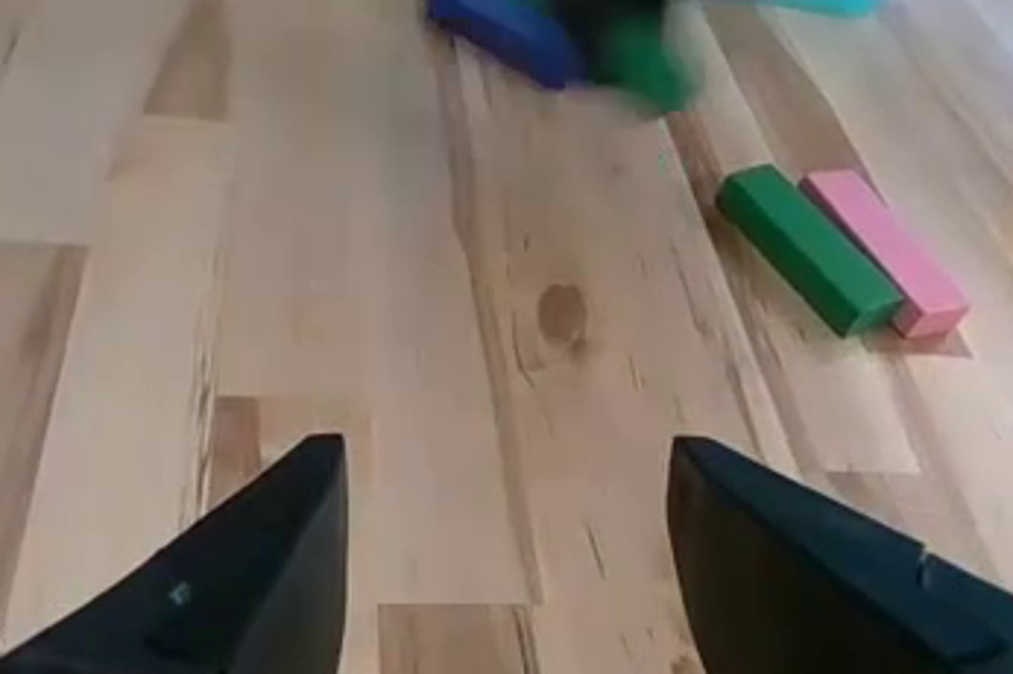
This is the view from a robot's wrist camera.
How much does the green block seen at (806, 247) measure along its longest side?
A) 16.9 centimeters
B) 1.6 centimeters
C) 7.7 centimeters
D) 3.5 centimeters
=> C
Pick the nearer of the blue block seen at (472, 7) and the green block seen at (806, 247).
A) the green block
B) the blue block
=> A
